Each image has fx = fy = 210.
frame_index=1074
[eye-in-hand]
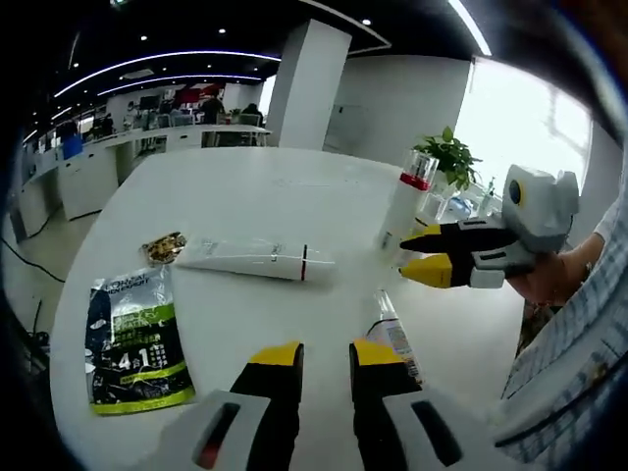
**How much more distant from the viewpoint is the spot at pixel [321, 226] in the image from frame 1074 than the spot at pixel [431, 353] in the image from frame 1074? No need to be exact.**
About 17 cm.

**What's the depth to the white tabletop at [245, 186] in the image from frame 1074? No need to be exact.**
It's 42 cm away.

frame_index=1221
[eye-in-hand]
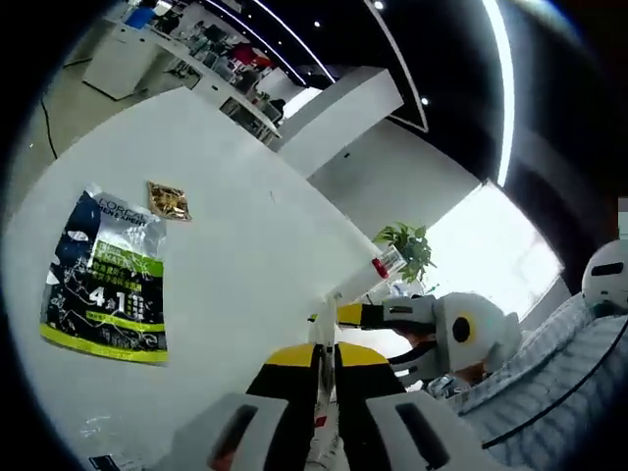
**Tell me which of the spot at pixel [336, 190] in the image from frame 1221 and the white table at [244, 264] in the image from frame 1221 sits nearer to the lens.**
The white table at [244, 264] in the image from frame 1221, by the look of it.

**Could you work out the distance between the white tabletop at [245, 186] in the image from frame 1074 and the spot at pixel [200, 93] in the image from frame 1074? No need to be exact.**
483 cm or so.

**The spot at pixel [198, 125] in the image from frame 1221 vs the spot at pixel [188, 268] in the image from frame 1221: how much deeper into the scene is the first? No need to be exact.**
Roughly 23 cm farther from the camera.

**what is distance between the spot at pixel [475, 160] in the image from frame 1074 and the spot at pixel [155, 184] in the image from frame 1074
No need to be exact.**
That's roughly 135 cm.

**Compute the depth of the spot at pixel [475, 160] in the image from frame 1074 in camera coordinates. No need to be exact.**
The camera is 82 cm from the spot at pixel [475, 160] in the image from frame 1074.

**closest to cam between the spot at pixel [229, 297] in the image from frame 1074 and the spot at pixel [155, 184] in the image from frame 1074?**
The spot at pixel [229, 297] in the image from frame 1074, it seems.

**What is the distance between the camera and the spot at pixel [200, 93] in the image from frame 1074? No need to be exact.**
Maybe 297 cm.

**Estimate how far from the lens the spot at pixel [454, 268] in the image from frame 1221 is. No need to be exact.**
It's roughly 212 cm from the lens.

